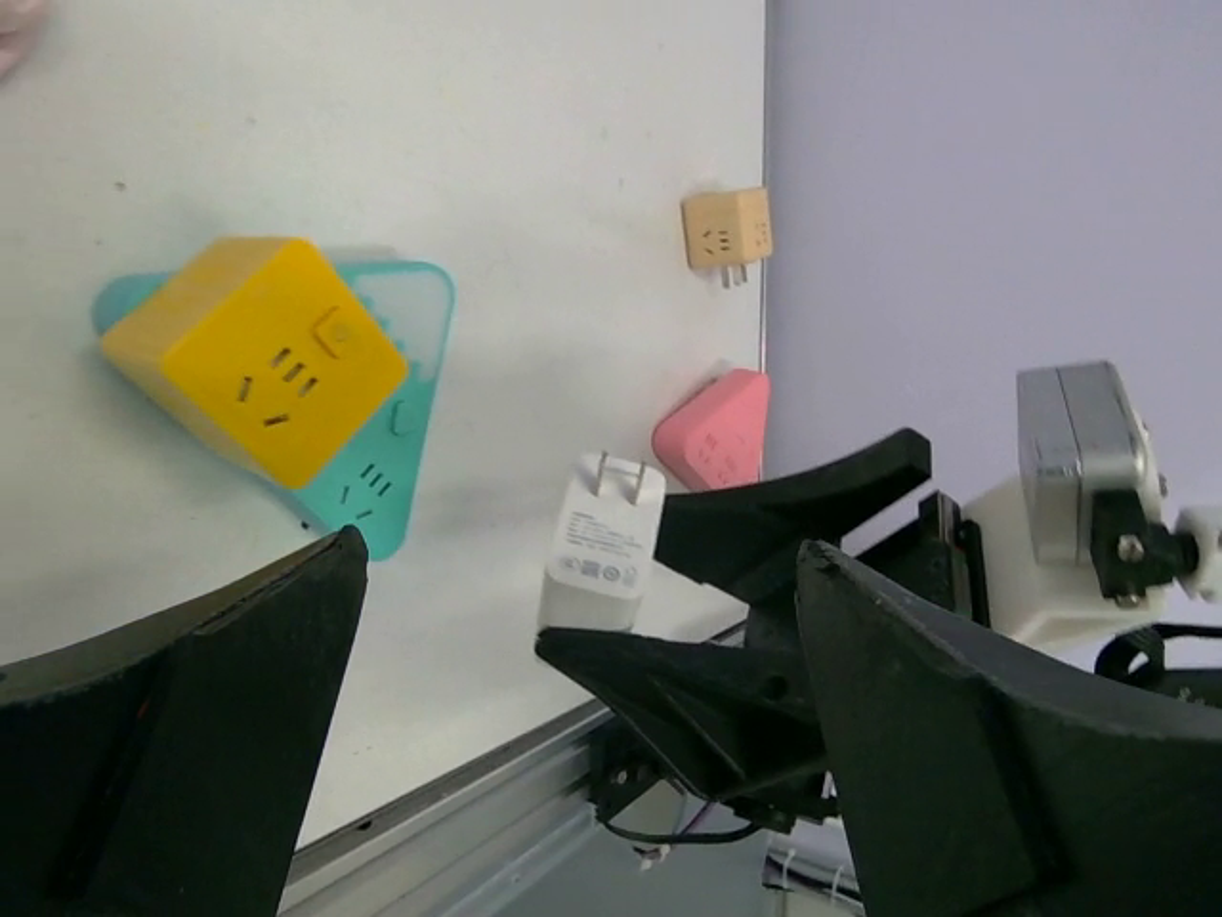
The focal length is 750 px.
In which direction, rightward or leftward from the camera, would a sideways sweep of the pink triangular socket at (711, 444) bring it into contact with the yellow cube socket at (256, 344)? Answer in JSON. -> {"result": "leftward"}
Switching sharp focus from the pink triangular socket at (711, 444) to the plug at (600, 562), should the focus distance move farther or nearer? Answer in JSON. -> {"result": "nearer"}
If the arm must grab whichever item is horizontally nearer the right edge of the image, which does it take, the yellow cube socket at (256, 344) or the plug? Answer in JSON. -> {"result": "the plug"}
If the camera may only move in a straight line, which of the yellow cube socket at (256, 344) or the pink triangular socket at (711, 444) is the shorter trip to bump? Answer in JSON. -> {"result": "the yellow cube socket"}
Cutting away the image from the top down, is the plug gone before the yellow cube socket at (256, 344)? Answer in JSON. -> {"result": "no"}
